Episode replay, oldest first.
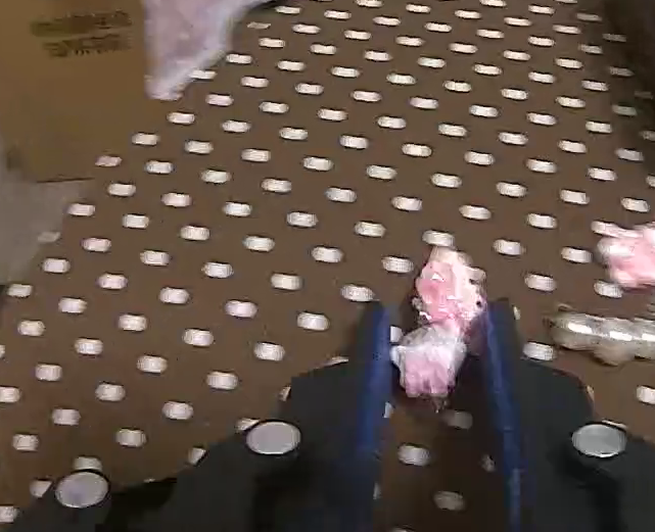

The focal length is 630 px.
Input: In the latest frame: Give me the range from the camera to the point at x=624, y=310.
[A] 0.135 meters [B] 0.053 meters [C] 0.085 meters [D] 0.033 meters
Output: [A]
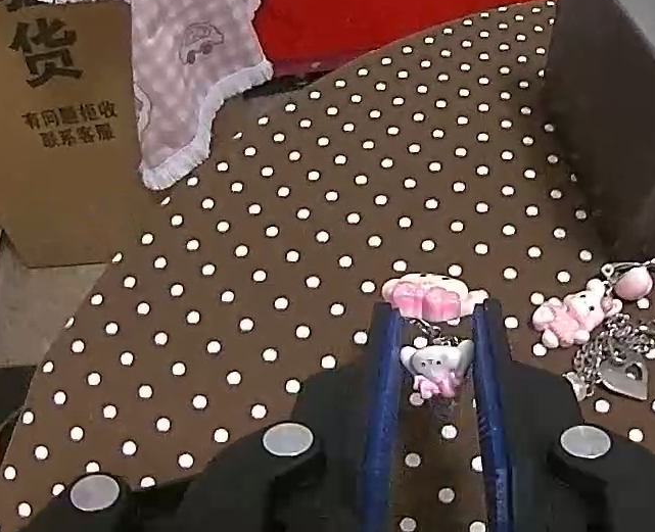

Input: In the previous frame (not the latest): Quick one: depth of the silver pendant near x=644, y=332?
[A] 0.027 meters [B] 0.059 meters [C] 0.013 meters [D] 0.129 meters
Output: [D]
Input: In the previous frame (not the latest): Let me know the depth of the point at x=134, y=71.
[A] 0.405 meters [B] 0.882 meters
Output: [B]
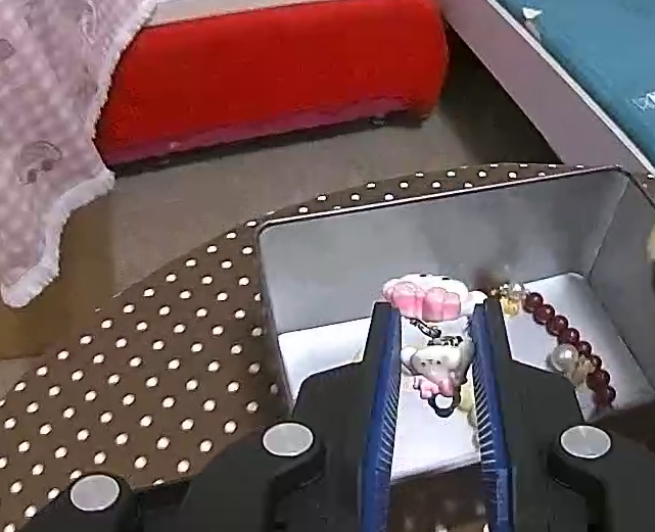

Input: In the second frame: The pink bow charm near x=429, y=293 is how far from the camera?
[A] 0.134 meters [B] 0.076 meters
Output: [A]
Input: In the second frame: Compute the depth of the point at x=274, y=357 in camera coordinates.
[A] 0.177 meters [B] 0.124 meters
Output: [A]
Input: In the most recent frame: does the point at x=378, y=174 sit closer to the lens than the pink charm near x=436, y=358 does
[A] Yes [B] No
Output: [B]
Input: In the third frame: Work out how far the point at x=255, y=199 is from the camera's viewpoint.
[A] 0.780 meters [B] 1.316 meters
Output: [B]
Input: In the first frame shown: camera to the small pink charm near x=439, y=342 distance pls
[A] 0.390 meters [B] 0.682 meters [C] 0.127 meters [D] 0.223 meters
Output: [C]
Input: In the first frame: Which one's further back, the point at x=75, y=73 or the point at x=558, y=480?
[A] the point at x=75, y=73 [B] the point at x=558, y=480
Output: [A]
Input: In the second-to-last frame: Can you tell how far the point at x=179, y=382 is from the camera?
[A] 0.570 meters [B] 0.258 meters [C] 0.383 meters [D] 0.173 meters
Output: [D]
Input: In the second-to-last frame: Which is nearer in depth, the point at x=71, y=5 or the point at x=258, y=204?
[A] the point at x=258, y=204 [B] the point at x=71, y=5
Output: [A]
